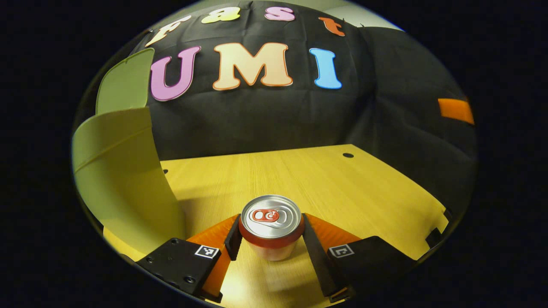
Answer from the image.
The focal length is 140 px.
What's the length of the vector from the spot at pixel [302, 166] to the can near [271, 224] in centimeters? Number only.
41.3
If I drew a straight line from the spot at pixel [233, 162] to the spot at pixel [180, 218], how long would it be in centimeters? Number only.
35.2
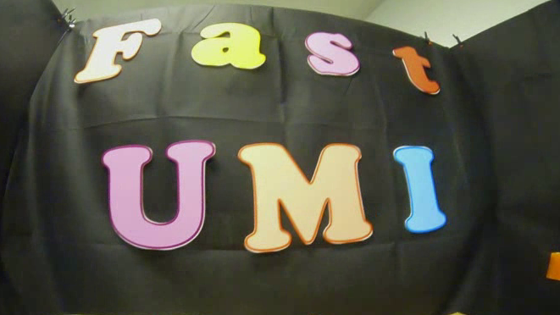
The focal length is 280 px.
What's the length of the vector from the spot at pixel [304, 178] to the spot at pixel [384, 19] in centimeters? Number only.
194.1
If I drew a straight line from the spot at pixel [192, 12] to the spot at pixel [127, 30], how long would it be in centimeters? Number only.
24.3
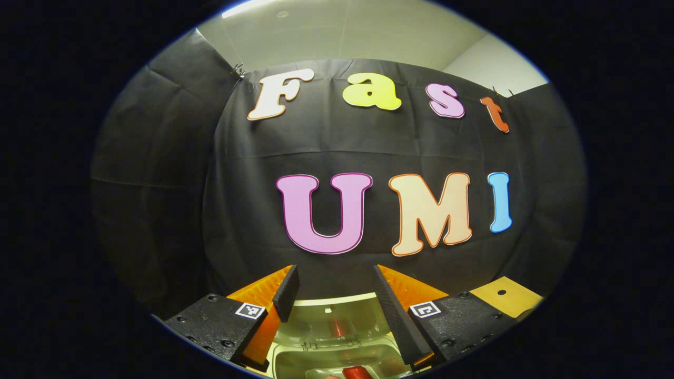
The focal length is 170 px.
What's the length of the vector from the spot at pixel [198, 176] to the spot at pixel [426, 303] in centimeters? Number only.
70.5
If I drew a straight line from the spot at pixel [367, 243] to the spot at pixel [445, 257], how long would it be in centimeters? Number only.
31.2
